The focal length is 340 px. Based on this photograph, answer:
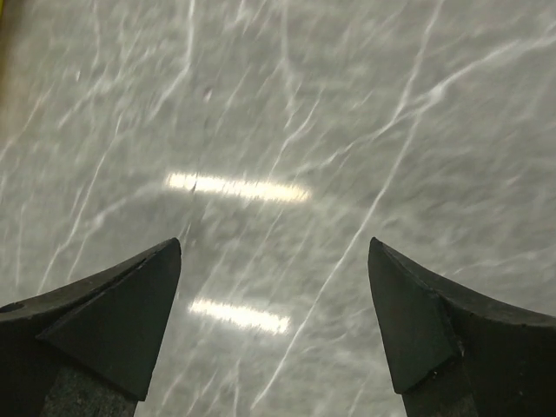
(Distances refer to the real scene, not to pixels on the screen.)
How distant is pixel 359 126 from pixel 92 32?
34.4 centimetres

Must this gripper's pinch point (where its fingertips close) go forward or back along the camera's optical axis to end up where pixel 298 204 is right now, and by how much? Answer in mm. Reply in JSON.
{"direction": "forward", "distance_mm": 190}

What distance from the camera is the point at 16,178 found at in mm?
419

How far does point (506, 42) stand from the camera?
12.21 inches

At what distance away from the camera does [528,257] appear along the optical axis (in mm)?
292

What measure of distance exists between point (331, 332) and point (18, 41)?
0.522 m

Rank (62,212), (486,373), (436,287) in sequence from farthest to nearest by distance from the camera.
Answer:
1. (62,212)
2. (436,287)
3. (486,373)

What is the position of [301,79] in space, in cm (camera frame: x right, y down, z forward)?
(1.7, -13.1, 34.9)

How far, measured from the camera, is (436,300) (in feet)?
0.274

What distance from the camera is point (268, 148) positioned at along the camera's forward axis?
0.351 m

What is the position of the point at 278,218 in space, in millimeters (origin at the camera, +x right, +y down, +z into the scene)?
(-6, 12, 343)

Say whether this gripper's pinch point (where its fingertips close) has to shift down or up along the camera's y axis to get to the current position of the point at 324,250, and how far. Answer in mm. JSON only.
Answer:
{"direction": "down", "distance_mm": 24}

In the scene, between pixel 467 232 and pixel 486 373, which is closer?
pixel 486 373

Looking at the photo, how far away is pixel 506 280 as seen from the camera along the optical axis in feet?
0.966

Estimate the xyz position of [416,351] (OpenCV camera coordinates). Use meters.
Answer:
(0.037, 0.040, 0.094)

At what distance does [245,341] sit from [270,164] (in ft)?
0.590

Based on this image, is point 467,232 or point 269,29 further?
point 269,29

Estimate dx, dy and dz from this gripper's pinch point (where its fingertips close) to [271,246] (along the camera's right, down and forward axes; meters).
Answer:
(-0.008, 0.021, 0.193)

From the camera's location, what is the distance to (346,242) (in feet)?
1.072

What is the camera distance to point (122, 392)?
0.098m

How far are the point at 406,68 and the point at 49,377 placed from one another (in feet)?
1.149

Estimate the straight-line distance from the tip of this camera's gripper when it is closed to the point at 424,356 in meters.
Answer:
0.076

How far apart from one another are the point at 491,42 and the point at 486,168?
118 mm

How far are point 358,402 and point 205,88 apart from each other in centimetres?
35.2

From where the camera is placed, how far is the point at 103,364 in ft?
0.290

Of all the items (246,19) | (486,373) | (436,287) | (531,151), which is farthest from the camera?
(246,19)

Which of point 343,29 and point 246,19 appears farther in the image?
point 246,19
